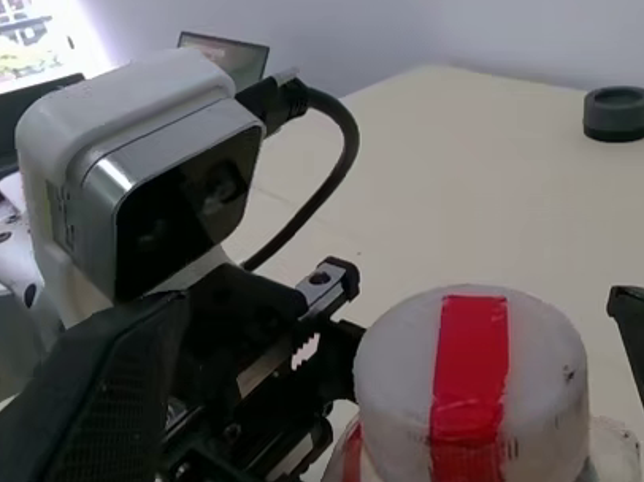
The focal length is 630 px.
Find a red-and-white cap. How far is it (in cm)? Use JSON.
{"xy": [470, 373], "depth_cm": 9.1}
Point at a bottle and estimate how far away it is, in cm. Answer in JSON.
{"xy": [475, 460], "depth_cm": 8.7}
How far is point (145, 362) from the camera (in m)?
0.082
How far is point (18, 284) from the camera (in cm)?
20.7
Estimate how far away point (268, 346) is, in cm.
16.0
